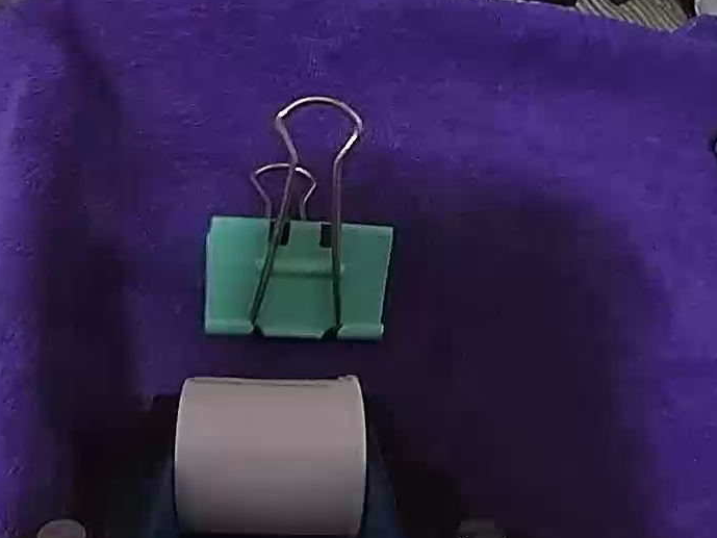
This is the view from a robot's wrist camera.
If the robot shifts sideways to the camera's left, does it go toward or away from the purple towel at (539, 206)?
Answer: Away from.
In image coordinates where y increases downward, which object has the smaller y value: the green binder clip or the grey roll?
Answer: The green binder clip.
